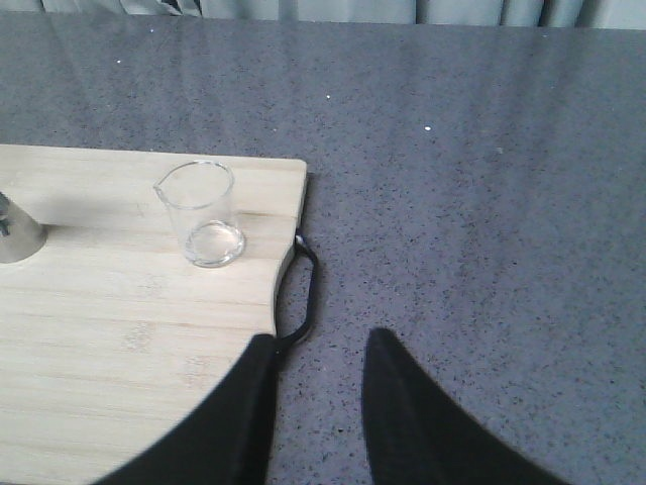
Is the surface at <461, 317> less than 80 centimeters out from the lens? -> yes
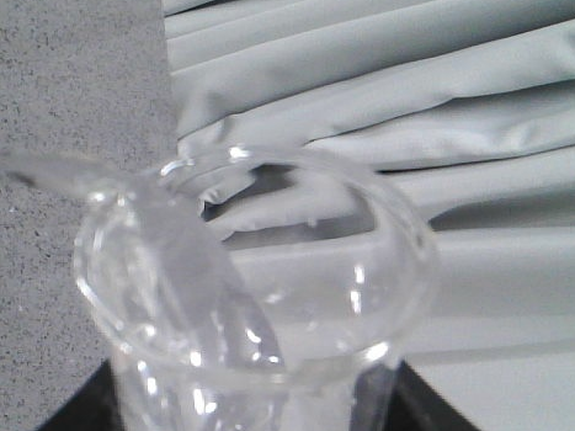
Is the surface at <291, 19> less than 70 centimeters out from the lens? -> yes
